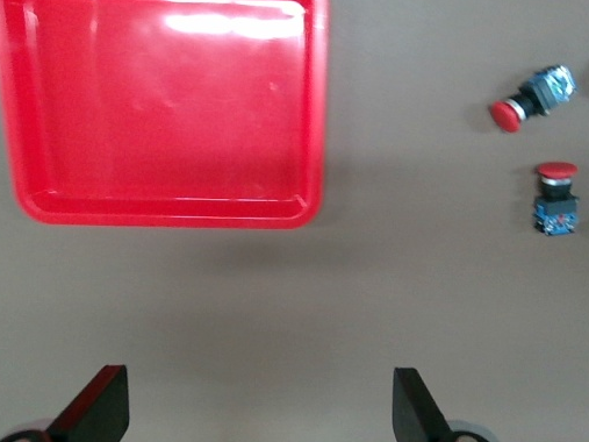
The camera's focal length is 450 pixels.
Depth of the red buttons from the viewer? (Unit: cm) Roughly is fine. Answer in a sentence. Looking through the camera, the red buttons are about 47 cm away.
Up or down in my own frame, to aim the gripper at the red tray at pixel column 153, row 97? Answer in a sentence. In the gripper frame, pointing straight at the red tray at pixel column 153, row 97 requires the gripper to move up.
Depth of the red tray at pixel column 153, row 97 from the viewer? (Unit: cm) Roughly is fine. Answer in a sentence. Looking through the camera, the red tray is about 48 cm away.
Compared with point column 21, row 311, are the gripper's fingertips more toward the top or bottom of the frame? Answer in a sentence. The gripper's fingertips are nearer the bottom of the frame than point column 21, row 311.
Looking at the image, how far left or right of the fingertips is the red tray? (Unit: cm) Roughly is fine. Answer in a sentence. Measured left/right from the fingertips, the red tray sits 14 cm to the left.
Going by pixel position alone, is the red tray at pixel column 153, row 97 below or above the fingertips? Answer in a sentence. In the photo, the red tray at pixel column 153, row 97 is above the fingertips.
